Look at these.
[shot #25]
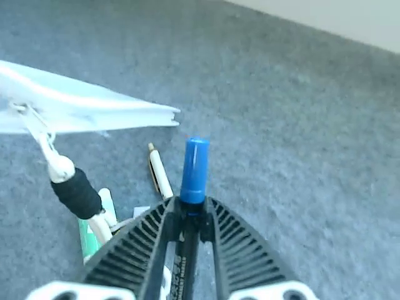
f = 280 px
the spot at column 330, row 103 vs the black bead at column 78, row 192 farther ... the spot at column 330, row 103
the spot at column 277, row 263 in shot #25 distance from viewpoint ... 87 millimeters
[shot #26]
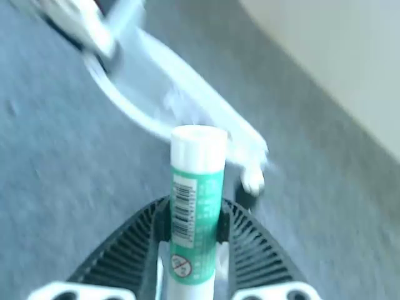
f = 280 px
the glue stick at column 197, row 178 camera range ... 105 millimeters
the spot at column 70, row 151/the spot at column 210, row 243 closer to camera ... the spot at column 210, row 243
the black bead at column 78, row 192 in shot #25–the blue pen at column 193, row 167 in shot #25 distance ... 58 millimeters
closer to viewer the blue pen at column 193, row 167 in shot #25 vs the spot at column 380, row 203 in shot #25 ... the blue pen at column 193, row 167 in shot #25
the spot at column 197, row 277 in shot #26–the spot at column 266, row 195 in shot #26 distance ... 219 millimeters
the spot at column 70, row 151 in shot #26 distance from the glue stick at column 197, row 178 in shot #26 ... 241 millimeters
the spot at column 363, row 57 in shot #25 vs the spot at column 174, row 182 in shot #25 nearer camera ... the spot at column 174, row 182 in shot #25
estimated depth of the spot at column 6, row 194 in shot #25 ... 280 millimeters
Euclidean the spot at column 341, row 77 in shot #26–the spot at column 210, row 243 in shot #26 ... 439 millimeters
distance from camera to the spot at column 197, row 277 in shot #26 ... 118 millimeters
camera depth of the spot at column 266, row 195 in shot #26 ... 325 millimeters
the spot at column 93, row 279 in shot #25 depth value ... 79 millimeters
